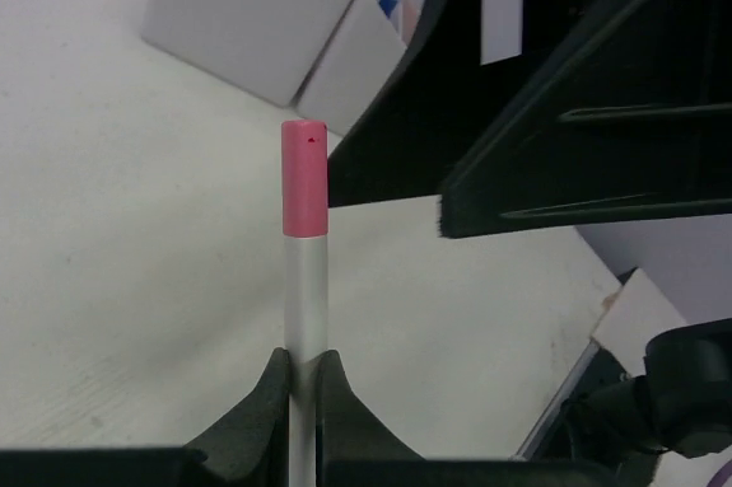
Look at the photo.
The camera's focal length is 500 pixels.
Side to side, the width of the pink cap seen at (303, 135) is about 1.2 centimetres.
